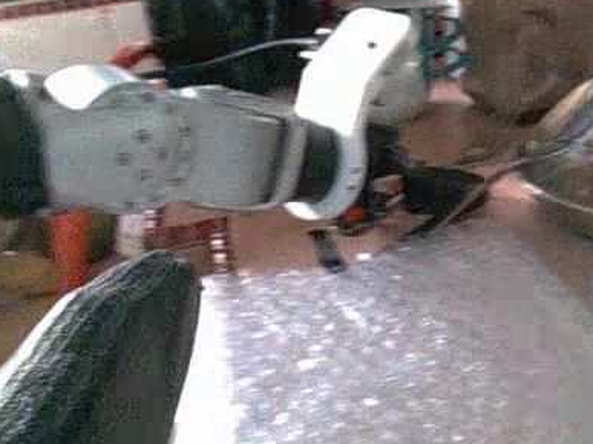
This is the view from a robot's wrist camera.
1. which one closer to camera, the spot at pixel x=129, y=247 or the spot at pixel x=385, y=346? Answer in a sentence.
Of the spot at pixel x=129, y=247 and the spot at pixel x=385, y=346, nearest the camera position is the spot at pixel x=385, y=346.
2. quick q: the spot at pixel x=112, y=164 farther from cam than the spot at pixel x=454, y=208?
no
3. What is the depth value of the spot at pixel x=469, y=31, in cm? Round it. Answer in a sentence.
The depth at the spot at pixel x=469, y=31 is 51 cm.
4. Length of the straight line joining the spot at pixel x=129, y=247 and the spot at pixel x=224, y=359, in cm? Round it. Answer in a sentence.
Going straight from the spot at pixel x=129, y=247 to the spot at pixel x=224, y=359 covers 19 cm.
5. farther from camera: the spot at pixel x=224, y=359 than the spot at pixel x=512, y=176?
no
